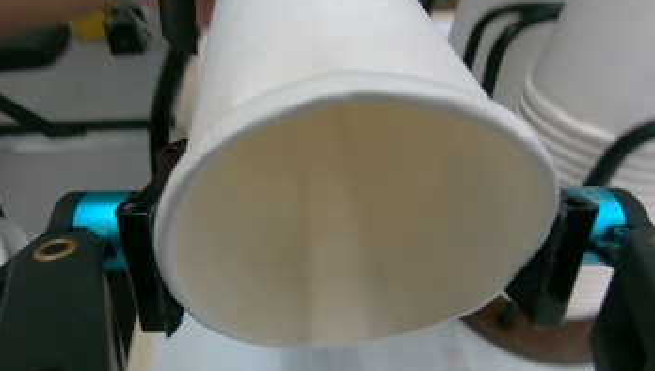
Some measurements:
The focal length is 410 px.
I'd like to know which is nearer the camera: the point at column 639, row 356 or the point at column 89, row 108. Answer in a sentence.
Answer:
Looking at the point at column 639, row 356 and the point at column 89, row 108, the camera sits closer to the point at column 639, row 356.
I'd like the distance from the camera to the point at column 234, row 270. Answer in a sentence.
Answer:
In camera coordinates, the point at column 234, row 270 has a depth of 3.1 in.
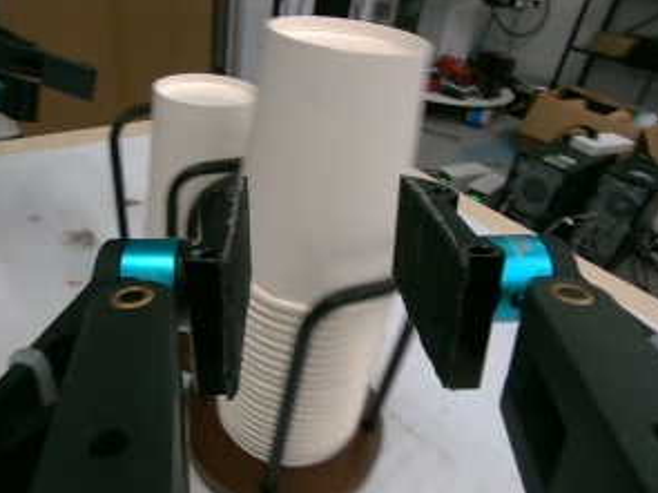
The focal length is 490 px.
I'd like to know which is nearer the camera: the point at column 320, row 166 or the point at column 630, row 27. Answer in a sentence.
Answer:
Looking at the point at column 320, row 166 and the point at column 630, row 27, the camera sits closer to the point at column 320, row 166.
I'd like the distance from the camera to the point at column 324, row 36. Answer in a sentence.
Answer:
In camera coordinates, the point at column 324, row 36 has a depth of 6.0 in.
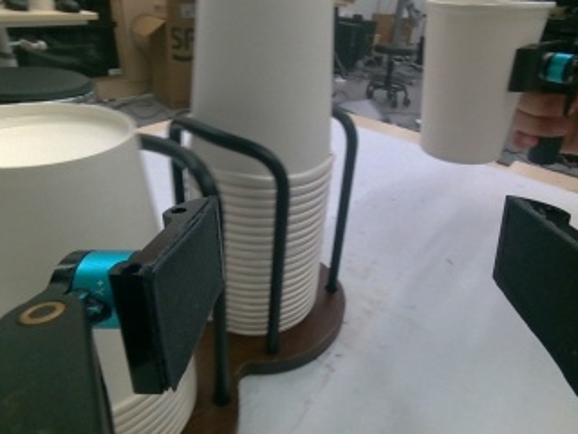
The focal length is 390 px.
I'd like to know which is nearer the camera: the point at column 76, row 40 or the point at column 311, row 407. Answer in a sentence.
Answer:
Looking at the point at column 76, row 40 and the point at column 311, row 407, the camera sits closer to the point at column 311, row 407.
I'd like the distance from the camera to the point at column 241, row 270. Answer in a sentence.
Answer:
In camera coordinates, the point at column 241, row 270 has a depth of 8.0 in.
